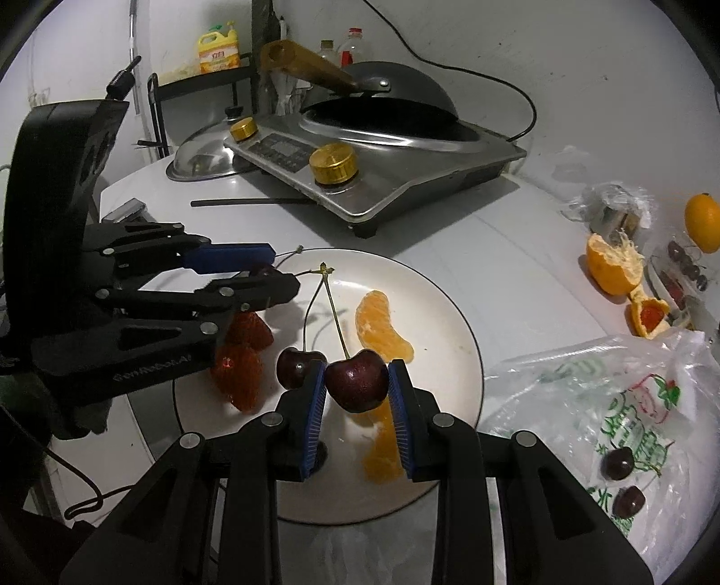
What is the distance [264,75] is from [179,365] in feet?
3.405

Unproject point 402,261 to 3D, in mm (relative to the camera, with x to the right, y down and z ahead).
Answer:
(43, -31, 259)

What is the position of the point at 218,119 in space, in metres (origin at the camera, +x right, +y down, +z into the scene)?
(-0.559, -0.710, 0.858)

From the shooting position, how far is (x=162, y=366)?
0.260 feet

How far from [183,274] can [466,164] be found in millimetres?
312

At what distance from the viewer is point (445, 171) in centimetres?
23.2

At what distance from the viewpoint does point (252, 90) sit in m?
0.726

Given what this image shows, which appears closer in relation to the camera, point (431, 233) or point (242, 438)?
point (242, 438)

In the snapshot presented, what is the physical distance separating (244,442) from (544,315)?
26.3 centimetres

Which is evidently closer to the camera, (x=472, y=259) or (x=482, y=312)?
(x=482, y=312)

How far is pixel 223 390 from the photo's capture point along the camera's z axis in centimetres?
13.8

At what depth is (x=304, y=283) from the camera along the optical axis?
20.9 cm

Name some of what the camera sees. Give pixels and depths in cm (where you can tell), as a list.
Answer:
- loose dark cherry [294,367]: 14.5 cm
- steel lid [202,155]: 42.3 cm
- plastic bag [607,405]
- white plate [432,306]: 18.5 cm

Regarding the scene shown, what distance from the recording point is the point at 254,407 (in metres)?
0.149

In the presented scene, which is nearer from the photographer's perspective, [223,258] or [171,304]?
[171,304]

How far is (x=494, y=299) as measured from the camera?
231 mm

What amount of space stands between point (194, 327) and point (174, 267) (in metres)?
0.074

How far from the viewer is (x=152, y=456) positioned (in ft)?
0.397
